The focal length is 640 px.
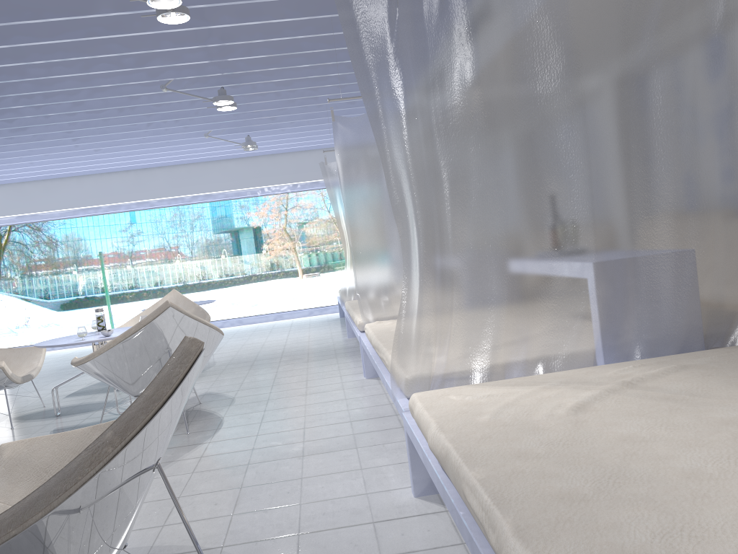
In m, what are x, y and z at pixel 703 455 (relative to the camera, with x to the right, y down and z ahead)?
(0.69, 0.37, 1.32)

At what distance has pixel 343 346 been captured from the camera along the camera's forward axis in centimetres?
617

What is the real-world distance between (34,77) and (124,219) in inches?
256

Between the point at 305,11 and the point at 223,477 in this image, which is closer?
the point at 223,477

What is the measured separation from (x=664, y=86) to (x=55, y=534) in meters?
2.38

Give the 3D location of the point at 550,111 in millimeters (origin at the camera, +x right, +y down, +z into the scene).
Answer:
(669, -608, 2348)

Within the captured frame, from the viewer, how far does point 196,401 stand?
4.46 metres

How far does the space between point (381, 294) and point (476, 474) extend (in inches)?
126

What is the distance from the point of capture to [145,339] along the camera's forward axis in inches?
142

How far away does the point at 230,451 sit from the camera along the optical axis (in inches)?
124

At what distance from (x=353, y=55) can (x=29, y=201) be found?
832 cm

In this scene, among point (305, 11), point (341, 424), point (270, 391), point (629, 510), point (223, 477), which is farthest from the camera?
point (270, 391)

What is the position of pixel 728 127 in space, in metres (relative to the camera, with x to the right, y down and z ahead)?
(1.37, -0.57, 2.44)

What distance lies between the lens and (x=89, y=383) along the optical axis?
5.86m

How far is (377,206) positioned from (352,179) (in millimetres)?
258

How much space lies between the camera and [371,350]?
3846 millimetres

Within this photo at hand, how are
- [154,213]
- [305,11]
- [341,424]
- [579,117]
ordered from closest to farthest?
[579,117], [341,424], [305,11], [154,213]

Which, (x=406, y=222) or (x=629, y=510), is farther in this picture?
(x=406, y=222)

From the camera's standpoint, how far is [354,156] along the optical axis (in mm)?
4482

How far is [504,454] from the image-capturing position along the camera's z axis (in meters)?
1.47

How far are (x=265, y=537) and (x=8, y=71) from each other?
419 centimetres

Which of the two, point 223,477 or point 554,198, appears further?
point 223,477

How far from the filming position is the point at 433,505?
221cm
